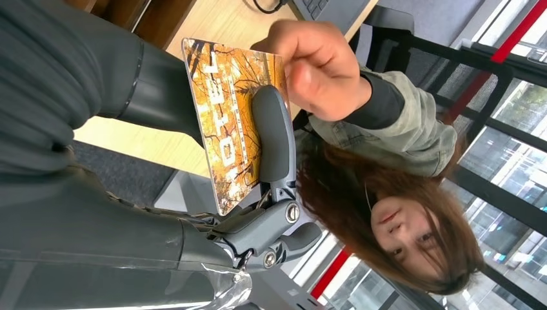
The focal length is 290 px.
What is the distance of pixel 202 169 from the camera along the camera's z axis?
2.048 feet
